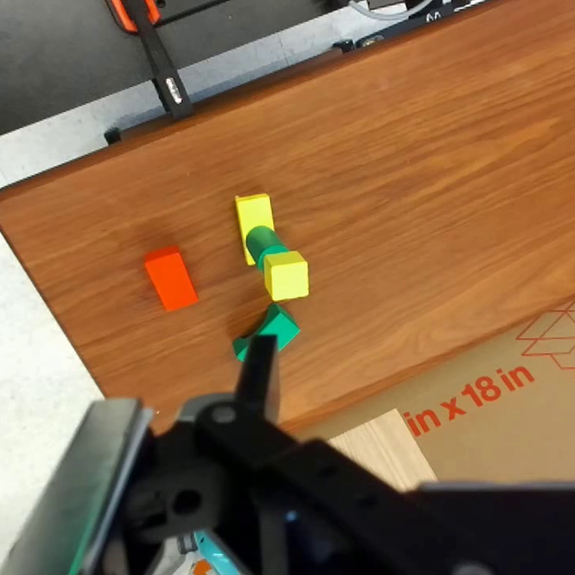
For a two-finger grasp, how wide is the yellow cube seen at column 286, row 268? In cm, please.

3.6 centimetres

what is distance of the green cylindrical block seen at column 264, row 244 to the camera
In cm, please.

50.3 centimetres

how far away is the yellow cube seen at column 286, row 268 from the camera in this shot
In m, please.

0.468 metres

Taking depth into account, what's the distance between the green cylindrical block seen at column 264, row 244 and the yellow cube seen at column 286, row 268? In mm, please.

47 millimetres

